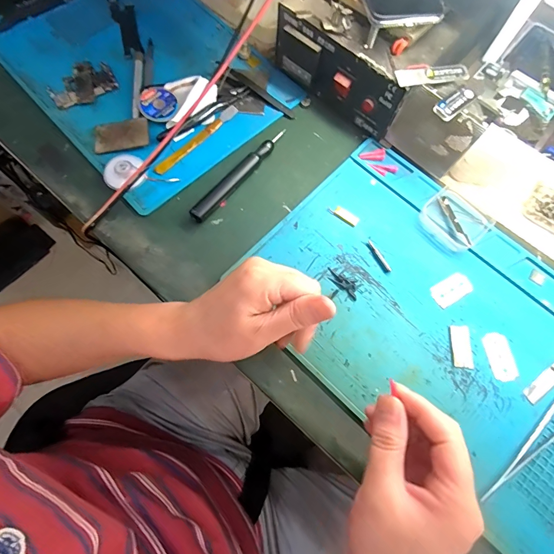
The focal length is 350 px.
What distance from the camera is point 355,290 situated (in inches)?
13.63

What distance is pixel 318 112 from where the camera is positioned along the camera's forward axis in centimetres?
41.4

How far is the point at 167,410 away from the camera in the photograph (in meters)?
0.478

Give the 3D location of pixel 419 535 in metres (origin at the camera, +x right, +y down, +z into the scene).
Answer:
(0.083, 0.151, 0.208)

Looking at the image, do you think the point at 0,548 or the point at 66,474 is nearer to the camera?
the point at 0,548

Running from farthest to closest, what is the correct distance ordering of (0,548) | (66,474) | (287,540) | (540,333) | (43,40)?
(287,540)
(43,40)
(540,333)
(66,474)
(0,548)

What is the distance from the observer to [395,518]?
0.213m

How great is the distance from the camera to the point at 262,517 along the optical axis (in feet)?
1.531

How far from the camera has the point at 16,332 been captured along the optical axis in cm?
31.0

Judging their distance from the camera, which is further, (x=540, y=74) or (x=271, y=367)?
(x=540, y=74)

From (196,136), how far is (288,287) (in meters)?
0.241

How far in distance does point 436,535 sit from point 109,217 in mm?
370

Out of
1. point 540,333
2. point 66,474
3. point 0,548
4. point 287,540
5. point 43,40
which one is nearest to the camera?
point 0,548

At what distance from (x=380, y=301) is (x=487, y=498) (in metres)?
0.179

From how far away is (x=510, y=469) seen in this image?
29.7 centimetres

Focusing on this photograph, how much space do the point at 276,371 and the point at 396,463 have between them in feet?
0.414

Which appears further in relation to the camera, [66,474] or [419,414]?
[66,474]

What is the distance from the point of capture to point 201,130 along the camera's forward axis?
0.396 m

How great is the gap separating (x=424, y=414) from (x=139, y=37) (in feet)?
1.682

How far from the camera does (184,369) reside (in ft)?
1.644

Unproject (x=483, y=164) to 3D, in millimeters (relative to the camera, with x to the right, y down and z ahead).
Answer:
(239, -131, 397)

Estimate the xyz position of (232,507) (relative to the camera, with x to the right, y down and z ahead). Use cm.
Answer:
(-5.3, 27.1, 41.7)

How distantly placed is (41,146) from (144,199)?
0.447ft
